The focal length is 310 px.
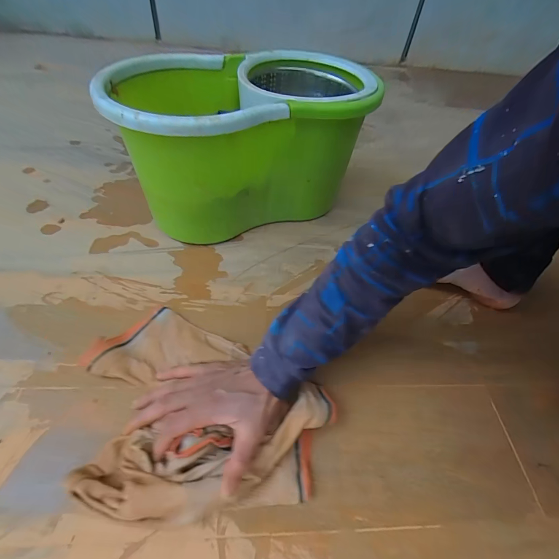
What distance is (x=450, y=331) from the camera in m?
0.485

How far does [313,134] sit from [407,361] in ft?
1.176

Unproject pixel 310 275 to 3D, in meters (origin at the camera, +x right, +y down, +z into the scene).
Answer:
(0.053, -0.006, 0.536)

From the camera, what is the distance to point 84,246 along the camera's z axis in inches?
21.22

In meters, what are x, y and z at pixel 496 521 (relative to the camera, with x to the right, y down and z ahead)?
(0.234, 0.261, 0.333)

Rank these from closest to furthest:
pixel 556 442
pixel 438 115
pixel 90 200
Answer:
pixel 556 442 < pixel 90 200 < pixel 438 115

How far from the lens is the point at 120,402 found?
0.375 m

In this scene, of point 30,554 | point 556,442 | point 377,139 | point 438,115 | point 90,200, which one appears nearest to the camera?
point 30,554

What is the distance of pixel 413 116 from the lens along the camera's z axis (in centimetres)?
101.6

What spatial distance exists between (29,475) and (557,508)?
578 mm

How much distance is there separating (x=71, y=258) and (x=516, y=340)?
74.1 cm

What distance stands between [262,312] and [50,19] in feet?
5.286

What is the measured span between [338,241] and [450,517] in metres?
0.430

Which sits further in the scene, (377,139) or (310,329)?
(377,139)

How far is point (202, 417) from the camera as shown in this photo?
326 millimetres

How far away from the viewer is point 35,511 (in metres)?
0.307

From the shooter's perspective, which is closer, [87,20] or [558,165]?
[558,165]

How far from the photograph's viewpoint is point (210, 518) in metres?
0.314

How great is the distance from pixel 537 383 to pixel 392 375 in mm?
215

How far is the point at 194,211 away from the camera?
0.492 metres

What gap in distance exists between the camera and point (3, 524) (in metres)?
0.299

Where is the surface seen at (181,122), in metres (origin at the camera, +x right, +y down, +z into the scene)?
(-0.114, -0.184, 0.361)

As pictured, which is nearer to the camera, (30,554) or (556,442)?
(30,554)
